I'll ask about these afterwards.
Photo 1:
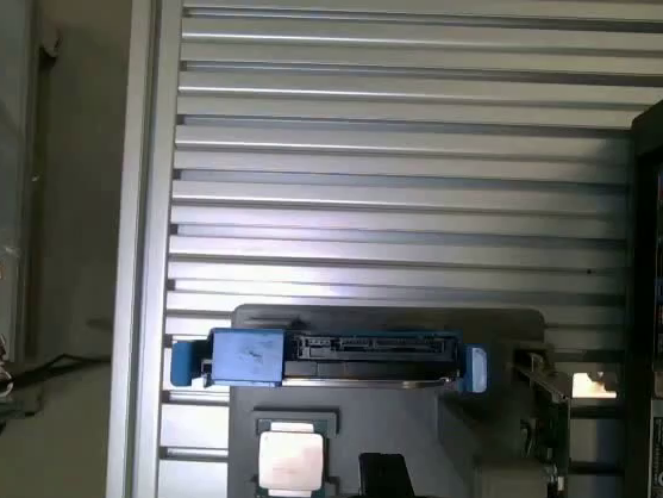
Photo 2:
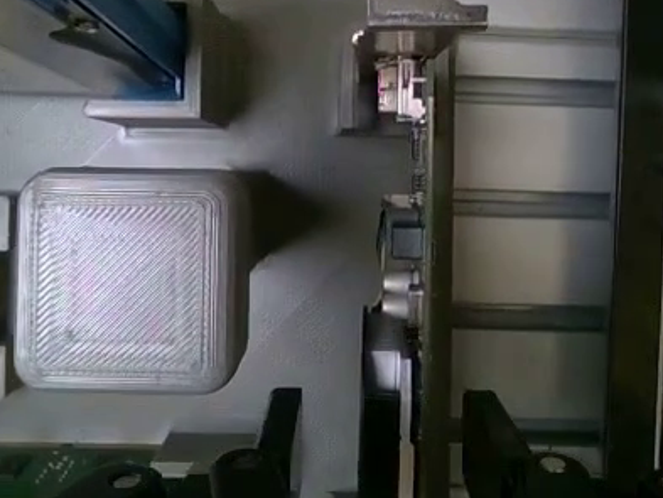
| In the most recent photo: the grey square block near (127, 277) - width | 29 mm. |
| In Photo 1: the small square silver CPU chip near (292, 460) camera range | 304 mm. |
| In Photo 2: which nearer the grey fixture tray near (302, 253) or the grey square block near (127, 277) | The grey square block. |
